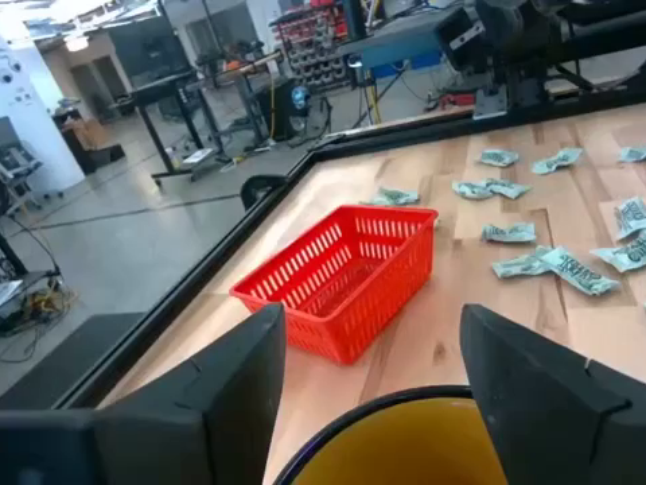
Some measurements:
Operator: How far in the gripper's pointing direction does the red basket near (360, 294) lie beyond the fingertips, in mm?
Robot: 180
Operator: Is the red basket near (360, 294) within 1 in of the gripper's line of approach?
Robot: no
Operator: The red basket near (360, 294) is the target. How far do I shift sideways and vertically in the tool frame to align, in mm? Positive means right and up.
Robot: [7, -80]
